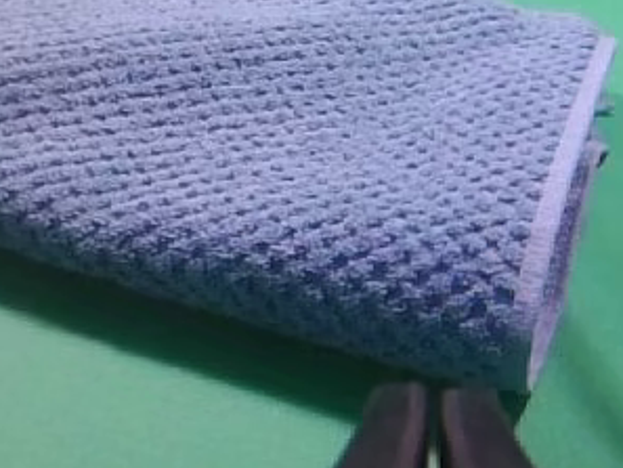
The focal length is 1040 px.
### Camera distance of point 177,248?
Roughly 30.2 centimetres

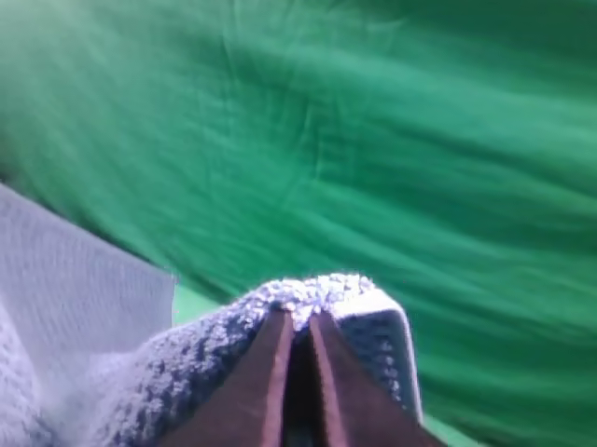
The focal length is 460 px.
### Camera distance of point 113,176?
Roughly 61.0 centimetres

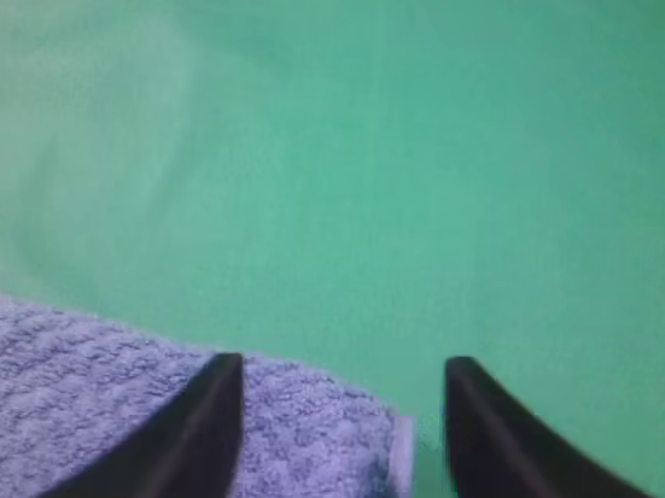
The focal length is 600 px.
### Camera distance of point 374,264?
Roughly 21.5 centimetres

